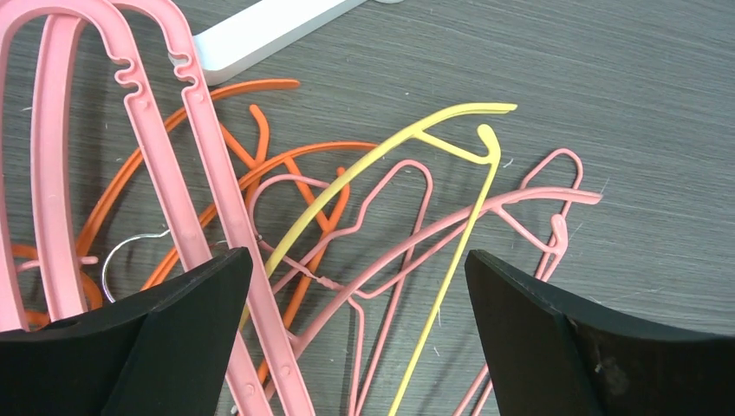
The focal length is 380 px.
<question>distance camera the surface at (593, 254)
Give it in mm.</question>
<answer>approximately 314 mm</answer>
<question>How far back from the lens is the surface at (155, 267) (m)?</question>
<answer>approximately 0.247 m</answer>
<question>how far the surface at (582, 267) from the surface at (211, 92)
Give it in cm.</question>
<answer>approximately 31.9 cm</answer>
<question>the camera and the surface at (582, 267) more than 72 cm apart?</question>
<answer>nope</answer>
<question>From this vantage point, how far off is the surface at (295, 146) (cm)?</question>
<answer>approximately 27.6 cm</answer>
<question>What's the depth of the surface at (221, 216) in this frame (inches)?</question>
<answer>approximately 8.5 in</answer>
